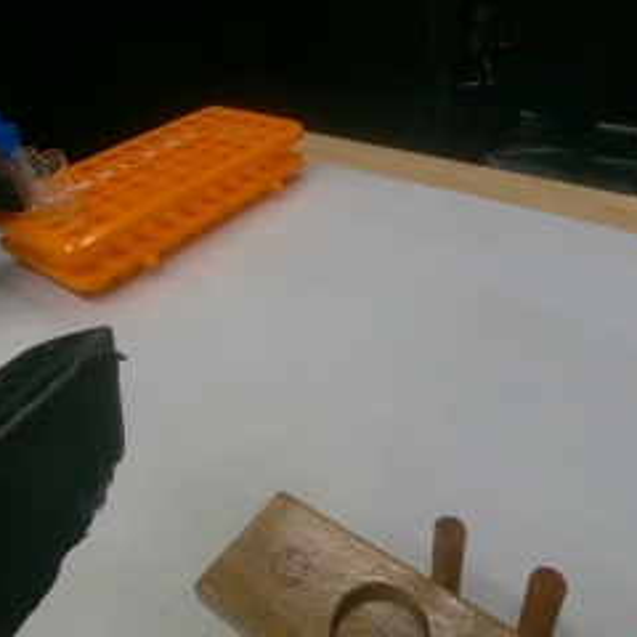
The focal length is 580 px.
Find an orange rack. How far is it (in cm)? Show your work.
Pixel: (173, 179)
Opposite edges: (23, 261), (296, 125)
Apparent span = √((296 - 23)² + (261 - 125)²) = 305 px
Actual span ≈ 24.5 cm
Depth = focal length × actual span / apparent span = 580 × 24.5 / 305 = 46.6 cm
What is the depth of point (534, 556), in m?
0.233
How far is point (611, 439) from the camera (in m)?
0.274
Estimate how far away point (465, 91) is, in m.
1.750
